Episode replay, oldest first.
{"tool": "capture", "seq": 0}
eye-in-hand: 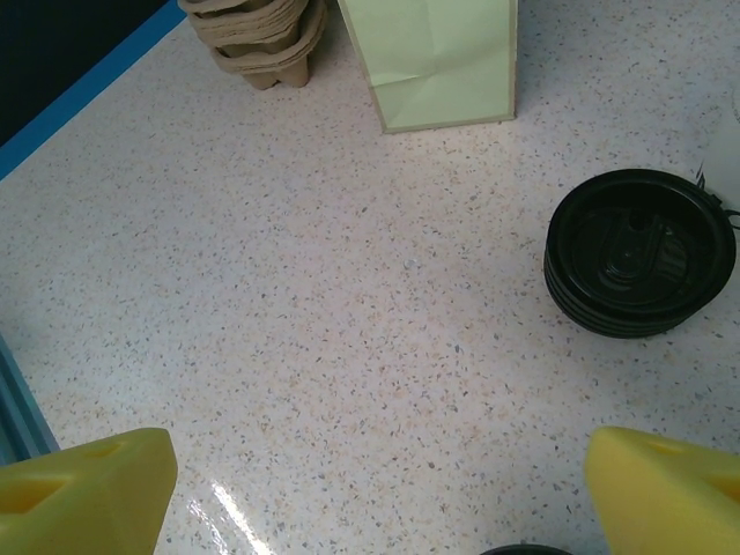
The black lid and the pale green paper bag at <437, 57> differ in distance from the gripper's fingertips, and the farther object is the pale green paper bag.
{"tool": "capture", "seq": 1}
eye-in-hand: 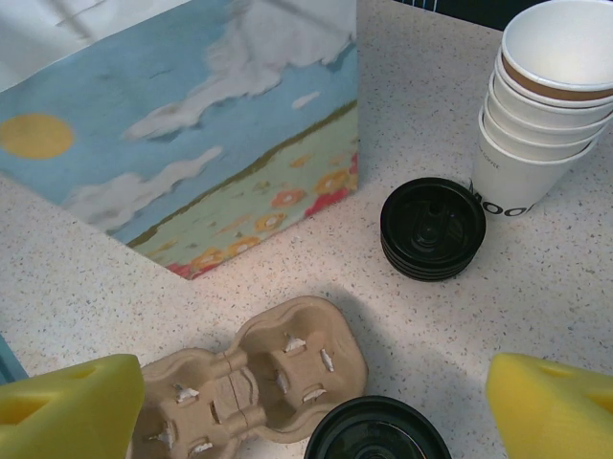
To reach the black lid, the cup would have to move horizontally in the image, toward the left.
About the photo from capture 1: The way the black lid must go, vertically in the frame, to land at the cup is up.
